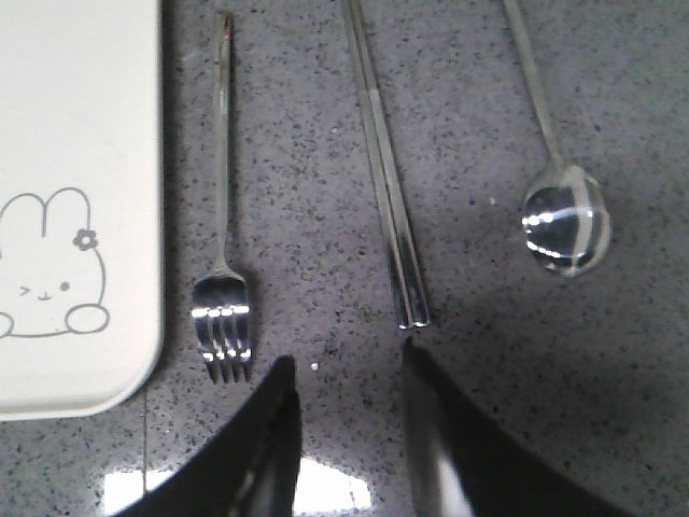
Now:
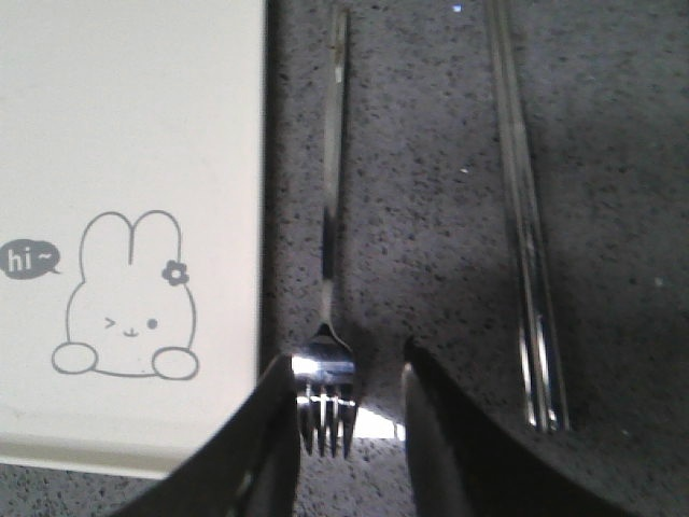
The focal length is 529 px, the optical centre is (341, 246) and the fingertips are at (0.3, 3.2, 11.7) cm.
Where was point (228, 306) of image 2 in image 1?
[135, 262]
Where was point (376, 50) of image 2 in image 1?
[256, 43]
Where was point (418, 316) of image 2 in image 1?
[304, 251]
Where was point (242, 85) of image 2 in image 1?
[143, 78]
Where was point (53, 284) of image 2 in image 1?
out of view
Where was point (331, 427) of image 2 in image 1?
[232, 355]
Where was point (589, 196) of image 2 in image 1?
[433, 141]
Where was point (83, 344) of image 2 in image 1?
[0, 313]
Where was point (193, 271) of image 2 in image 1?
[102, 236]
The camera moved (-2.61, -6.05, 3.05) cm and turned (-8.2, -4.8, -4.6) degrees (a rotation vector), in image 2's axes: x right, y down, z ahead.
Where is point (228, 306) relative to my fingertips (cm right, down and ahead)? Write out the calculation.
Same point in image 1: (135, 262)
Lens distortion: small
With the camera's turn undone = (135, 262) rotated by (8.2, 4.8, 4.6) degrees = (186, 172)
Shift in y = 172 - 306 = -134 px
Pixels from centre = 172 - 246 = -74 px
Depth = (focal length × move down - pixels from centre × move ahead) / shift = (529 × (-6.05) - (-74) × 3.05) / (-134) = (-3200.45 - (-225.7)) / (-134) = -2974.75 / (-134) = 22.2 cm
Right of the camera = (x - centre x) × depth / focal length = (228 - 341) × 22.2 / 529 = -4.7 cm
Down from the camera = (y - centre y) × depth / focal length = (306 - 246) × 22.2 / 529 = 2.5 cm
From the fingertips = (right, down, depth) - fingertips = (-4.7, 2.5, 22.2) - (0.3, 3.2, 11.7) = (-5.0, -0.7, 10.5) cm
Between the fingers? no
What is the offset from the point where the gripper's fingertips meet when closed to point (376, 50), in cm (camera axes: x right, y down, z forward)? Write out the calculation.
Same point in image 1: (256, 43)
Lens distortion: small
With the camera's turn undone = (256, 43) rotated by (8.2, 4.8, 4.6) degrees = (317, -52)
Shift in y = -52 - 50 = -102 px
Pixels from centre = -52 - 246 = -298 px
Depth = (focal length × move down - pixels from centre × move ahead) / shift = (529 × (-6.05) - (-298) × 3.05) / (-102) = (-3200.45 - (-908.9)) / (-102) = -2291.55 / (-102) = 22.5 cm
Right of the camera = (x - centre x) × depth / focal length = (376 - 341) × 22.5 / 529 = 1.5 cm
Down from the camera = (y - centre y) × depth / focal length = (50 - 246) × 22.5 / 529 = -8.3 cm
From the fingertips = (right, down, depth) - fingertips = (1.5, -8.3, 22.5) - (0.3, 3.2, 11.7) = (1.2, -11.5, 10.8) cm
Between the fingers? no
